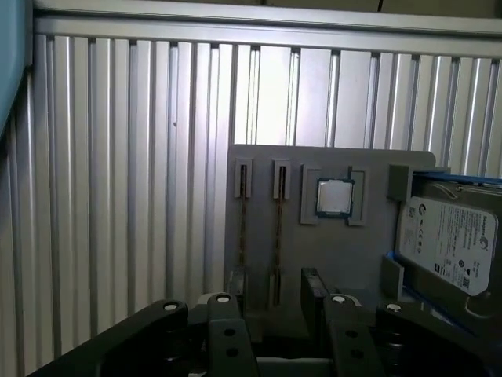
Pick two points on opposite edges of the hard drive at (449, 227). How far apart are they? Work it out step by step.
True size ≈ 10.7 cm
Edges: (449, 176), (449, 318)
Apparent size = 318 − 176 = 142 px
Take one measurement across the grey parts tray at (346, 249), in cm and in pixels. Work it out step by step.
True size ≈ 17.1 cm
Edges: (226, 238), (393, 245)
Apparent size = √((393 − 226)² + (245 − 238)²) = 167 px
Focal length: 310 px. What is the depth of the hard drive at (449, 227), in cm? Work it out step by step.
Distance from the camera = focal length × true size ÷ apparent size = 310 × 10.7 ÷ 142 = 23.4 cm
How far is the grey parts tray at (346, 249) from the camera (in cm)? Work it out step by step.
Distance from the camera = focal length × true size ÷ apparent size = 310 × 17.1 ÷ 167 = 31.7 cm
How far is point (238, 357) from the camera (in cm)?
7.8
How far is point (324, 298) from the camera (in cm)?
11.9
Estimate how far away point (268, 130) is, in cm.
30.9
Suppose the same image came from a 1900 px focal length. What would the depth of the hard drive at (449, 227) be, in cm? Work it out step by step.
Distance from the camera = focal length × true size ÷ apparent size = 1900 × 10.7 ÷ 142 = 143.2 cm
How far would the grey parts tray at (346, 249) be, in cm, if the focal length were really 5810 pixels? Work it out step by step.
Distance from the camera = focal length × true size ÷ apparent size = 5810 × 17.1 ÷ 167 = 594.9 cm
